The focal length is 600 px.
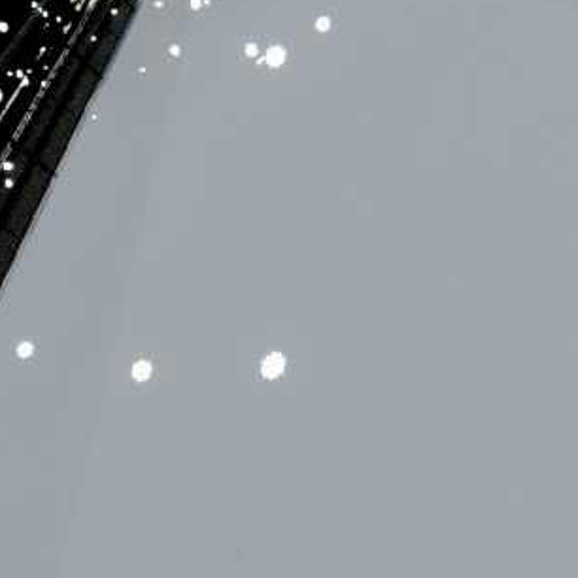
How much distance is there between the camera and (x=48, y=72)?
71.5 ft

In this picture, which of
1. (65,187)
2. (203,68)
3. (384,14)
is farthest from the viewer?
(65,187)

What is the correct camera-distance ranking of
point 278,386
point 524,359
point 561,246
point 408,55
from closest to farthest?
point 524,359 < point 561,246 < point 278,386 < point 408,55

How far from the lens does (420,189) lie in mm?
4443

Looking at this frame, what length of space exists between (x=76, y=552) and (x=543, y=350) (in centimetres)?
370

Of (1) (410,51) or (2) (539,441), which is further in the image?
(1) (410,51)

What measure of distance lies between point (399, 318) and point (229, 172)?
11.4 ft

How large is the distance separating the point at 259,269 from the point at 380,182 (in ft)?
4.09

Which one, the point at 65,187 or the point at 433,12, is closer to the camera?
the point at 433,12

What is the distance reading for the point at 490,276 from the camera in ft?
11.9

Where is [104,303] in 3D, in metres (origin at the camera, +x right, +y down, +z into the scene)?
(-2.51, 0.18, 8.02)

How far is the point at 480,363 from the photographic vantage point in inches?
131

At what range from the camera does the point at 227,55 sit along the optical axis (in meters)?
9.06

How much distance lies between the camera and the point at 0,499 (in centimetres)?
653

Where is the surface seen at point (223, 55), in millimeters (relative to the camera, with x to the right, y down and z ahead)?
(-1030, -3640, 9186)

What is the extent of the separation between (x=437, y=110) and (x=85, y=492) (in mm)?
4233

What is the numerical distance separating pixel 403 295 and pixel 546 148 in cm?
127

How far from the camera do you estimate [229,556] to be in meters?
3.67

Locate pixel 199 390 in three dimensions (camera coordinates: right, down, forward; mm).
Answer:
(-723, 793, 4783)

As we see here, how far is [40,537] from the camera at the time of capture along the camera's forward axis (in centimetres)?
583

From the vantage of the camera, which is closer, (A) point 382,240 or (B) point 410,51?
(A) point 382,240

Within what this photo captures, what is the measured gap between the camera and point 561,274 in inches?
131

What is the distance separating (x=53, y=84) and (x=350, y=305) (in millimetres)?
17874
